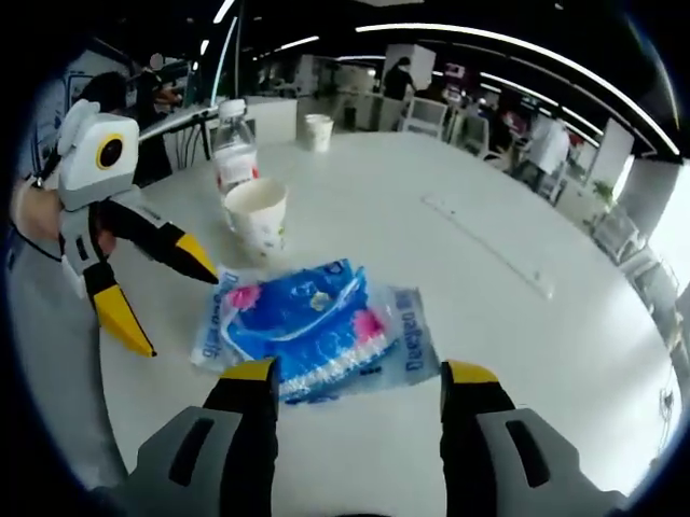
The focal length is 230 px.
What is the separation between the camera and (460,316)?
23.5 cm

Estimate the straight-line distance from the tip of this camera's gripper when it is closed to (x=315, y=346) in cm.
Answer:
6.5

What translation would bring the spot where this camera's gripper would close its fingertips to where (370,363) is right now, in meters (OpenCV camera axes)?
(0.002, 0.030, 0.052)

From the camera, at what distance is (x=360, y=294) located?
0.198 meters

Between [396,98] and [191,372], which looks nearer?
[191,372]

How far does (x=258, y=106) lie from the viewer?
1409mm

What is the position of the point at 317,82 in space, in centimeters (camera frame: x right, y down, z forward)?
(-77.5, -373.5, 359.5)

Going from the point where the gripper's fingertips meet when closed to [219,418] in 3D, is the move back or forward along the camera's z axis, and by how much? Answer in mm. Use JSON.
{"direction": "back", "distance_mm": 73}

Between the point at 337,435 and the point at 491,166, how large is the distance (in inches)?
38.63

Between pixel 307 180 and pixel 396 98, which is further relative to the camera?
pixel 396 98

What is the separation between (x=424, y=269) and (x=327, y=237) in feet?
0.439

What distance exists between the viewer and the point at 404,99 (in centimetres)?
248.6

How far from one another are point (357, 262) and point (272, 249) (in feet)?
0.334

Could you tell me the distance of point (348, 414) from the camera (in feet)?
0.507

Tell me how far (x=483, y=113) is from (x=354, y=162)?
103.05 inches

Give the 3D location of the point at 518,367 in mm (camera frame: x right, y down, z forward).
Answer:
(183, 119, 189)

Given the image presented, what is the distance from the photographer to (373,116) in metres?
3.199

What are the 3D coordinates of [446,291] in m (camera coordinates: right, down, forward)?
(0.111, 0.035, 0.259)

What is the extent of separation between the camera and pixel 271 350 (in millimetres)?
159

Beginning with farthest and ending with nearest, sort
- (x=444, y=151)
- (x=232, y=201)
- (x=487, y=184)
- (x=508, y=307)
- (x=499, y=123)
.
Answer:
1. (x=499, y=123)
2. (x=444, y=151)
3. (x=487, y=184)
4. (x=508, y=307)
5. (x=232, y=201)

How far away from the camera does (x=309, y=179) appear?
0.422 m

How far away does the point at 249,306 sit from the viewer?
187 mm

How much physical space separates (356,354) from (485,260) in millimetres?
252

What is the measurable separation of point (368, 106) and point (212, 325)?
408.4 centimetres

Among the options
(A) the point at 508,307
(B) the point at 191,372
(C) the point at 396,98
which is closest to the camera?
(B) the point at 191,372

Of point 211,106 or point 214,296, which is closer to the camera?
point 214,296

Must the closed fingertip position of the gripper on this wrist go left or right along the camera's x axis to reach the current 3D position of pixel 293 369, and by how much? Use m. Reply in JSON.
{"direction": "left", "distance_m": 0.059}
